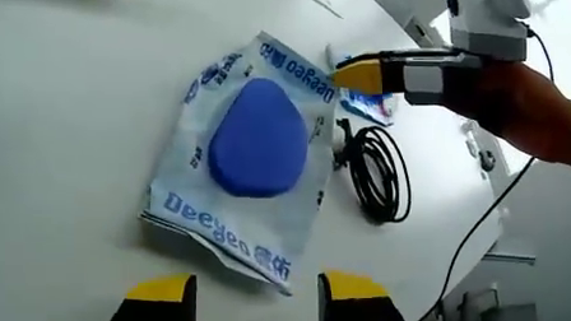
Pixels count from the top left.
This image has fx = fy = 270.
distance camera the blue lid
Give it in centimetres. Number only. 18.4
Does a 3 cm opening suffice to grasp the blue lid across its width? No.
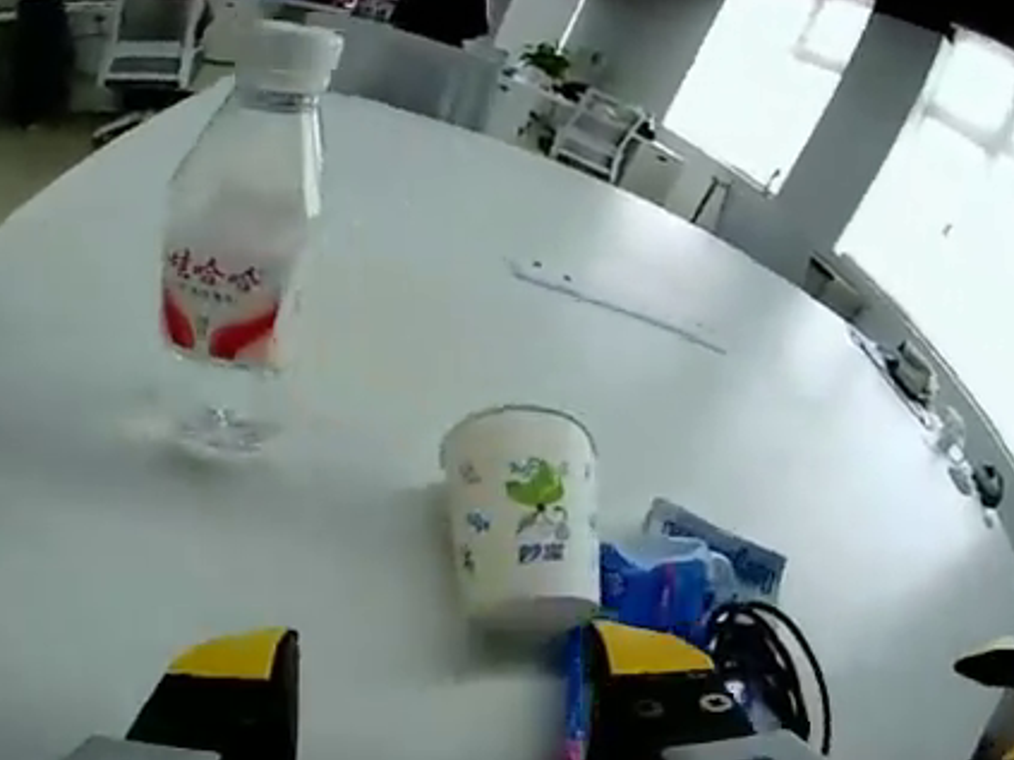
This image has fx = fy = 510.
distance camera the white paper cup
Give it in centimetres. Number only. 19.3
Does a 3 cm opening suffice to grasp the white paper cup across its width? No.
